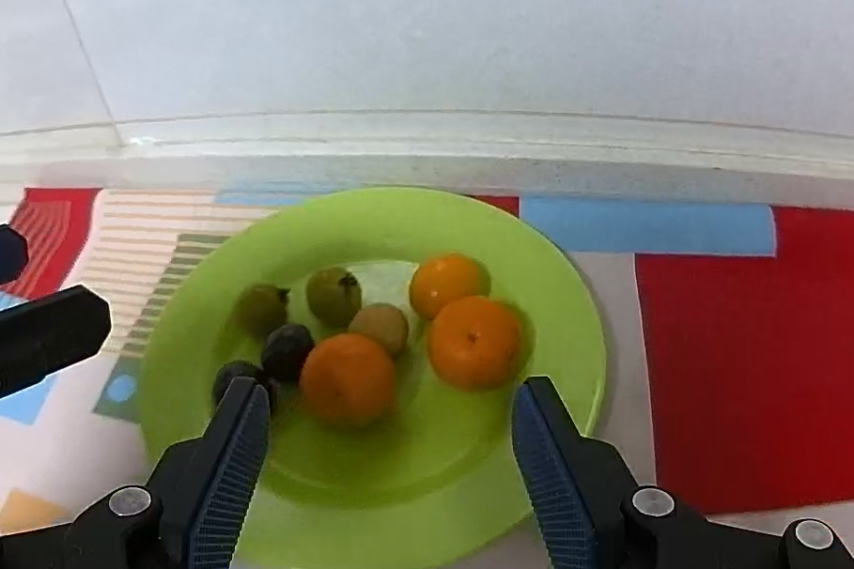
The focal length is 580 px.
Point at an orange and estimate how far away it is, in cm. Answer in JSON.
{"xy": [473, 336], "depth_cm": 23.4}
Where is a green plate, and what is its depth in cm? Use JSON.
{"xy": [405, 493], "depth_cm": 21.5}
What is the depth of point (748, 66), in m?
0.256
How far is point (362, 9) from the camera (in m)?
0.282
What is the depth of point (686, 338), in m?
0.256
